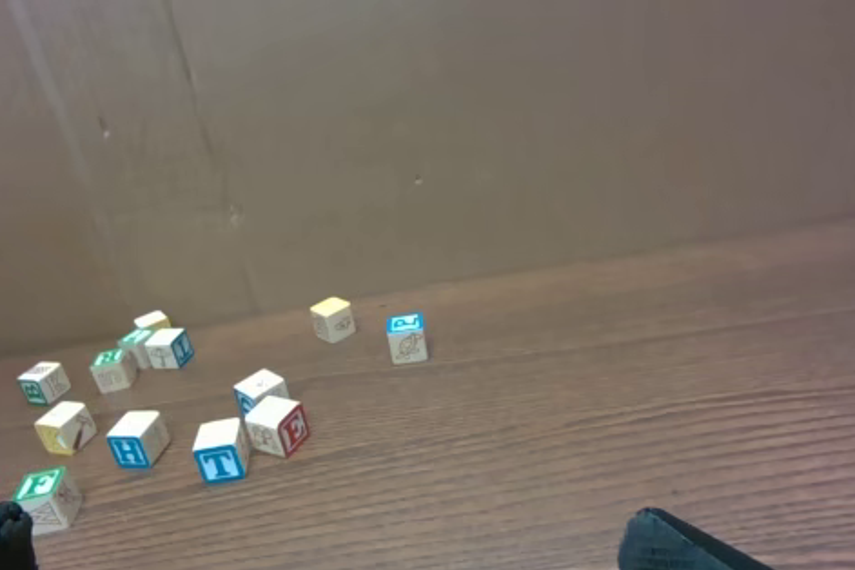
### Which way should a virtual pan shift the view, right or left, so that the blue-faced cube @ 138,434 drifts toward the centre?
left

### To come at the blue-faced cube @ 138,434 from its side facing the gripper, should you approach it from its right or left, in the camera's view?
right

